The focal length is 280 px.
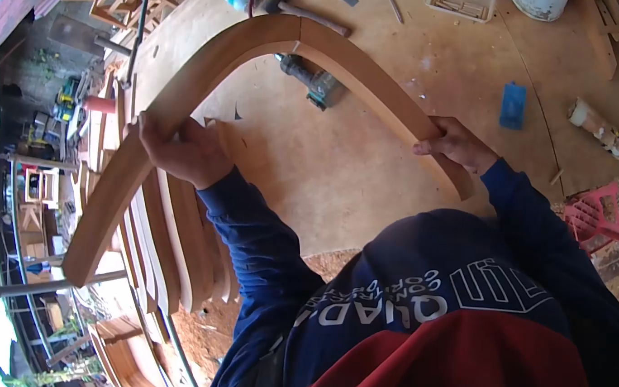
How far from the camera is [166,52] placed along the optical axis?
1025 mm

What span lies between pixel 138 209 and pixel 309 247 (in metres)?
0.478

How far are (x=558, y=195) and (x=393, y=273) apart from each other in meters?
0.439

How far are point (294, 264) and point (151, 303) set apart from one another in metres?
0.540

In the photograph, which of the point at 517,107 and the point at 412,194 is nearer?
the point at 517,107

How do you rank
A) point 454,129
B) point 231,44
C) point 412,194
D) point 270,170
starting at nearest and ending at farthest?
point 231,44 < point 454,129 < point 412,194 < point 270,170

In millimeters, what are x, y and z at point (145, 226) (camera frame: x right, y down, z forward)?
(-433, 93, 635)

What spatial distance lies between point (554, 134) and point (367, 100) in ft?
1.406

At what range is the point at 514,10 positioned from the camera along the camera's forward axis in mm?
413

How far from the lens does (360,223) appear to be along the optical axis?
654 mm

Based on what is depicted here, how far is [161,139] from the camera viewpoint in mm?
306

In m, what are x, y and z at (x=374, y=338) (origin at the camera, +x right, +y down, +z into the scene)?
(0.044, 0.105, 0.177)

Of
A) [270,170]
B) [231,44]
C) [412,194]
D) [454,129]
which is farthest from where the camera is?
[270,170]

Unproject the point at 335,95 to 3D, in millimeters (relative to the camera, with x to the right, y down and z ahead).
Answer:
(60, -236, 644)

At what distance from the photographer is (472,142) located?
0.374m

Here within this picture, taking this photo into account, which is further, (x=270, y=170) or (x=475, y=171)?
(x=270, y=170)

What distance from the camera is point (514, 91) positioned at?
0.413m

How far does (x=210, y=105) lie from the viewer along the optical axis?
0.879m

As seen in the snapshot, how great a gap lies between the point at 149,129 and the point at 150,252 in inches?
18.28

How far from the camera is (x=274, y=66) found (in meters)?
0.756

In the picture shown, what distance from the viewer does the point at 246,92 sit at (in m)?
0.811

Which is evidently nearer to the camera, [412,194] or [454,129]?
[454,129]

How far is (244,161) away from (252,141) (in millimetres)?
66
